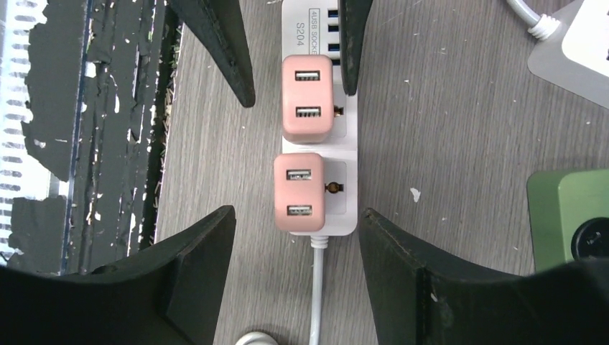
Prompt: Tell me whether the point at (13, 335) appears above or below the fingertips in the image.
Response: The point at (13, 335) appears below the fingertips in the image.

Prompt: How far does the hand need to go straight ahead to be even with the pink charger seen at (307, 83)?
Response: The approach-axis offset between the TCP and the pink charger seen at (307, 83) is 5.1 cm.

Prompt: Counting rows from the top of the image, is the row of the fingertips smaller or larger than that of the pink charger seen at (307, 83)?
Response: The row number is larger for the fingertips.

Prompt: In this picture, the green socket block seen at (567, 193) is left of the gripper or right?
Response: Compared with the jaws, the green socket block seen at (567, 193) is off to the right.

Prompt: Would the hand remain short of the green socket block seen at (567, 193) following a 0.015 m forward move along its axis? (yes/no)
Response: Yes.

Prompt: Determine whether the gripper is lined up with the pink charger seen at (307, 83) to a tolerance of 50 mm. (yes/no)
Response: Yes.

